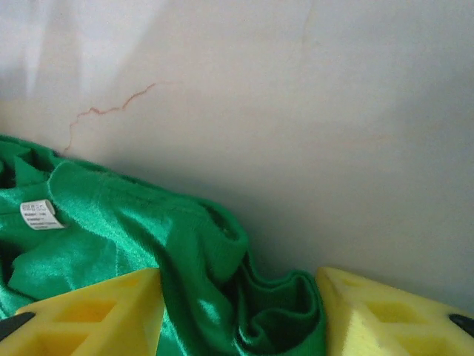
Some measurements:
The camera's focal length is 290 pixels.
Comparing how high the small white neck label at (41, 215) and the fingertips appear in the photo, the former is higher.
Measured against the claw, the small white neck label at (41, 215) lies left.
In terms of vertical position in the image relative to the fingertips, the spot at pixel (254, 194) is further up.
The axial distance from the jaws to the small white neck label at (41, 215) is 60 mm.
